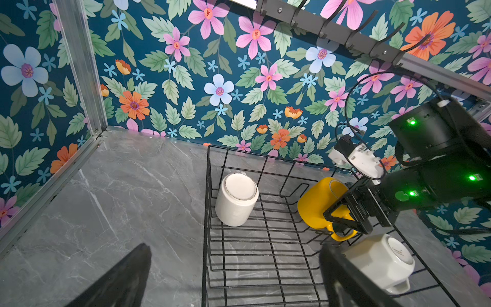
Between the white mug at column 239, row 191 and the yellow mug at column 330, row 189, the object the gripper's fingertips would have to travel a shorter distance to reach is the white mug.
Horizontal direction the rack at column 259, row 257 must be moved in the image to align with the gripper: left.
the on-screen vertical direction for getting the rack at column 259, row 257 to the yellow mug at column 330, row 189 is up
